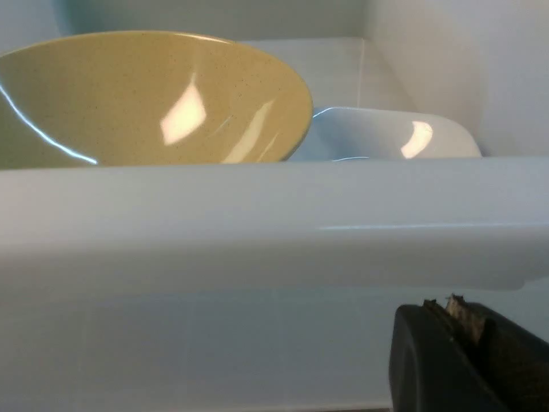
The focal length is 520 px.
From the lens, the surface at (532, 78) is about 0.328 meters away.
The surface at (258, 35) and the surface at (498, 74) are 0.316 meters apart.
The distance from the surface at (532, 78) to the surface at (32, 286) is 0.310 meters.
